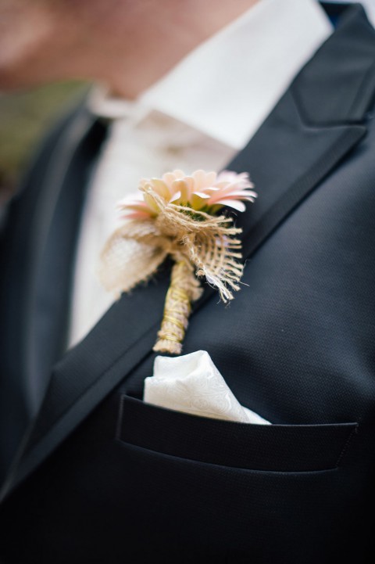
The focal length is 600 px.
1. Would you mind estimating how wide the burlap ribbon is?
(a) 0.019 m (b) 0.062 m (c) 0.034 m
b
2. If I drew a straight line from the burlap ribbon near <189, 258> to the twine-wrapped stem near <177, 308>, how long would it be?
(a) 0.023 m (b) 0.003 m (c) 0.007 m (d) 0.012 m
a
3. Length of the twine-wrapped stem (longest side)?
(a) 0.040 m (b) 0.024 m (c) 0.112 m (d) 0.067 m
a
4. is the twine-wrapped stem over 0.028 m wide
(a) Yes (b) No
b
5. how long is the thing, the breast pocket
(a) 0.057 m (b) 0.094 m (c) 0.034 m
b
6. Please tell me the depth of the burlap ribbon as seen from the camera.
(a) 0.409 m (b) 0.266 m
b
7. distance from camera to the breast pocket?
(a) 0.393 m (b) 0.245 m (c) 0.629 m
b
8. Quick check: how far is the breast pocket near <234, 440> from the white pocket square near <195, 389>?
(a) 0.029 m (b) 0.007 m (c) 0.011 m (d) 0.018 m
a
